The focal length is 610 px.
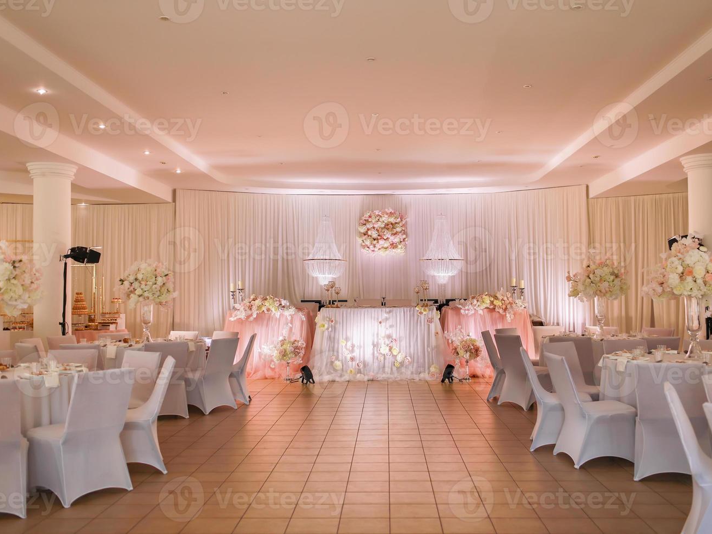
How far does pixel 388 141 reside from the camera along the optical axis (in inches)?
356

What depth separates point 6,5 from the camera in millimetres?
4550

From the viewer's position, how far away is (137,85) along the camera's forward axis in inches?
252

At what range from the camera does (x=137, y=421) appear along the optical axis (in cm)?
478

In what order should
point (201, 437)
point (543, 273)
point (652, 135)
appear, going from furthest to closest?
point (543, 273) → point (652, 135) → point (201, 437)

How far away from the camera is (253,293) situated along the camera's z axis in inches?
493

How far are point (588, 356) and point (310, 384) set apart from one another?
4139 mm

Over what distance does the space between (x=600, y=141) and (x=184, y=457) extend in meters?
6.63

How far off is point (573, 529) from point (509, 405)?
3.97 m

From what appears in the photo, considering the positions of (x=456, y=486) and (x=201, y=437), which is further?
(x=201, y=437)

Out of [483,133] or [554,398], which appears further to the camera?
[483,133]

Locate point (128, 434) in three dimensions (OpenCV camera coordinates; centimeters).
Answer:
(-181, 133, 489)

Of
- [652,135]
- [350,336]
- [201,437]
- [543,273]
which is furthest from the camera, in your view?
[543,273]

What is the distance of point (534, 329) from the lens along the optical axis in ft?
28.8

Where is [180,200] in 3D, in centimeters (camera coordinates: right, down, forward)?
(-345, -130, 1204)

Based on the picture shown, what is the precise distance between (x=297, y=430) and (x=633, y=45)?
4916mm

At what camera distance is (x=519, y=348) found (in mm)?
6668

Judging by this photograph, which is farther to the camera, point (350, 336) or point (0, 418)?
point (350, 336)

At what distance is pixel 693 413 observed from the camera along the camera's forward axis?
4437 millimetres

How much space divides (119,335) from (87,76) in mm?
3690

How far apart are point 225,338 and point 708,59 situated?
5.89 meters

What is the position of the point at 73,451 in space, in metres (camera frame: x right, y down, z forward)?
(-1.95, 1.27, 4.22)

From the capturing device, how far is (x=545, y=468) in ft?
16.3
